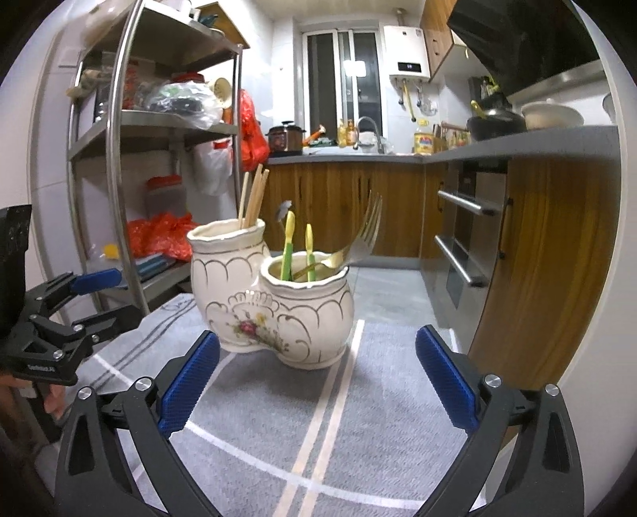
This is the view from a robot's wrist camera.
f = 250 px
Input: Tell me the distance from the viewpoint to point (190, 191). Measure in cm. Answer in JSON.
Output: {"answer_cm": 106.1}
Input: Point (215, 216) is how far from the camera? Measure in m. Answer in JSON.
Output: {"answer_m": 1.292}
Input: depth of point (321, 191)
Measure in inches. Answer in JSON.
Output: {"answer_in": 63.4}
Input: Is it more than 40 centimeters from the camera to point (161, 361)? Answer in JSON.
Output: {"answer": false}
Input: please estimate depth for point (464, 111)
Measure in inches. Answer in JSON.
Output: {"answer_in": 54.8}
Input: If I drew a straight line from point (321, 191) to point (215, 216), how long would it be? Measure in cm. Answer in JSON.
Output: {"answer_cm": 71.8}
